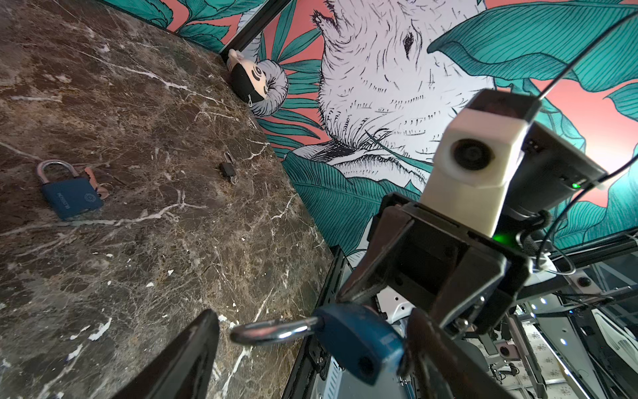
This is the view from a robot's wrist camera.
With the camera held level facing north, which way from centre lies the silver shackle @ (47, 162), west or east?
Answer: west
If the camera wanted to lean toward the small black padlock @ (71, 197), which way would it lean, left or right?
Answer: left
